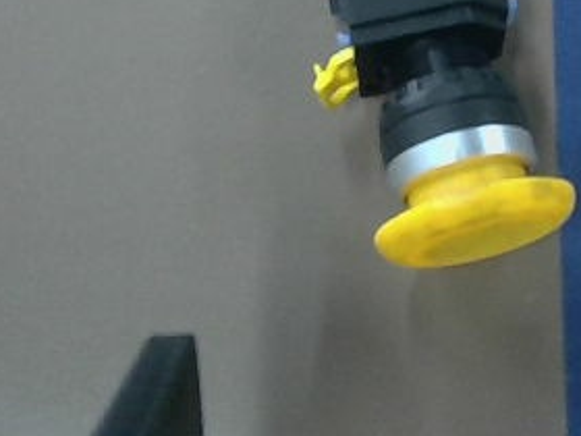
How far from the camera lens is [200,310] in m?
0.204

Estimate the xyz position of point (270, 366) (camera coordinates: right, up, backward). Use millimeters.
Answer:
(-4, -30, -200)

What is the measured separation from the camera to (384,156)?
0.611 feet

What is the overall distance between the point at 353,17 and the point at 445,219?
0.044 m

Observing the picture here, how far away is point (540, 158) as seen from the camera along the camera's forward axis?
203 millimetres

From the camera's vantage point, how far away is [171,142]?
21.3cm

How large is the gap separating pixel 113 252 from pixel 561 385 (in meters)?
0.096

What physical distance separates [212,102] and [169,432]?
0.095 m

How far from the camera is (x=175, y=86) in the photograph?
0.215 metres

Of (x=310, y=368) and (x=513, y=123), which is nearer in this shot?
(x=513, y=123)

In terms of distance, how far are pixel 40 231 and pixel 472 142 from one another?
0.094 metres

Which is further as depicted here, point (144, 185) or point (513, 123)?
point (144, 185)

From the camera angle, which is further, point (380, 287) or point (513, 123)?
point (380, 287)

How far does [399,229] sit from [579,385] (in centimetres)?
5.2

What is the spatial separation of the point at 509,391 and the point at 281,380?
1.80 inches

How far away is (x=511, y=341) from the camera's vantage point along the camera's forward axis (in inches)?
7.70

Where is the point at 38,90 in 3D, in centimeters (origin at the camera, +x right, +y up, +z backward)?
(-5.5, 2.8, -21.8)

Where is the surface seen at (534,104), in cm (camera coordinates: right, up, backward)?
(5.3, 2.4, -20.6)

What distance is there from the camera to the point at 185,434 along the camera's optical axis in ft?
0.477

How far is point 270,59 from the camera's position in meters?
0.214

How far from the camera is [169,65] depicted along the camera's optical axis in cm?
21.7
